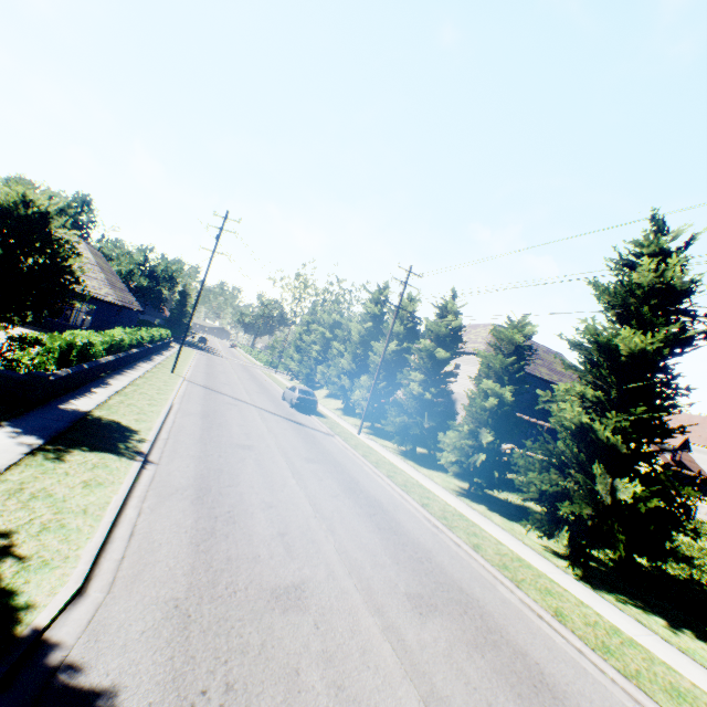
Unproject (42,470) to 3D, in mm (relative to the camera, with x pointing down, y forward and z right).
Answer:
(2346, 7117, -6261)

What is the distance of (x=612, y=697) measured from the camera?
593 centimetres

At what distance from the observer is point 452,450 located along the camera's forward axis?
1619cm

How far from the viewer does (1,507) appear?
5652mm

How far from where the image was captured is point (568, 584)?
974 centimetres

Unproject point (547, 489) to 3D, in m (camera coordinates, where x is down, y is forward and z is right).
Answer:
(4.38, 11.35, 6.23)

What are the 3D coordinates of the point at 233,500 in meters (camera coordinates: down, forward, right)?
(3.60, 8.63, -2.93)

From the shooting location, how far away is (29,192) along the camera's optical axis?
36.4 feet

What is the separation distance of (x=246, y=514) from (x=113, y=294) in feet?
90.8

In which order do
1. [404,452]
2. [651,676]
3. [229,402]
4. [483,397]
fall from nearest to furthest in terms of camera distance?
[651,676]
[483,397]
[229,402]
[404,452]

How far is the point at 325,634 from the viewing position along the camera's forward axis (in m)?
5.28

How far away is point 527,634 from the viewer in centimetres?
696

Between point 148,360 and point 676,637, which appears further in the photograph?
point 148,360

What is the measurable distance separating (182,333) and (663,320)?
221ft

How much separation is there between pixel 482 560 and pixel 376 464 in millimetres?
7499

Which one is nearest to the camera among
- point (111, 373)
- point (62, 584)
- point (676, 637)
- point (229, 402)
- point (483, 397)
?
point (62, 584)

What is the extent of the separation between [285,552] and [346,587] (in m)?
1.38

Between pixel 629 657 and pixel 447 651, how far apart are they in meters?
4.36

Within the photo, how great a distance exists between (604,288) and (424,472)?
11819 mm

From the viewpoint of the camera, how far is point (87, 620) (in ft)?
14.1

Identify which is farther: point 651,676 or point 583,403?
point 583,403

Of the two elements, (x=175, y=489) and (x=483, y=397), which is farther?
(x=483, y=397)

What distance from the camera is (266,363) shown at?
226ft
